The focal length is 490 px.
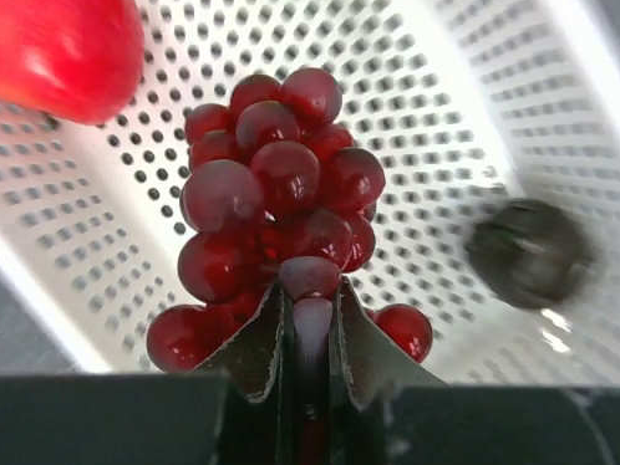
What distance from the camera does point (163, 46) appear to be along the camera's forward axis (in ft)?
0.902

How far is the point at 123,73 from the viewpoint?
0.229 m

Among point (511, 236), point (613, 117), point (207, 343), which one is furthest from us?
point (511, 236)

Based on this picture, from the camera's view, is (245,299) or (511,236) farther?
(511,236)

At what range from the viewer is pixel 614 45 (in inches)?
10.92

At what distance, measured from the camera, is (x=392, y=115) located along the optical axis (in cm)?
28.1

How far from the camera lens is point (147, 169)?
11.28 inches

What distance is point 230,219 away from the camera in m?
0.140

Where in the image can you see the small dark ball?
(530,251)

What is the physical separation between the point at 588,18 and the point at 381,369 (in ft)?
0.565

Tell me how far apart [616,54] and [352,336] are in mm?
280

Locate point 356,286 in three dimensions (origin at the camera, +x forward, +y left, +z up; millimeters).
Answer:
(299, -29, -33)

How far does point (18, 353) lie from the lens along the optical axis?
0.314m

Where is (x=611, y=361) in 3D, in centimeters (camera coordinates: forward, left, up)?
(22.5, -14.2, -6.1)

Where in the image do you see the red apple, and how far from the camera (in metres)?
[44,30], 0.204 metres

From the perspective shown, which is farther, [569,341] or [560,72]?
[569,341]

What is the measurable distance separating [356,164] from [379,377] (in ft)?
0.310

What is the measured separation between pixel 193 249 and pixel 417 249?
0.595 ft

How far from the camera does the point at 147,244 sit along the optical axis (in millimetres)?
289
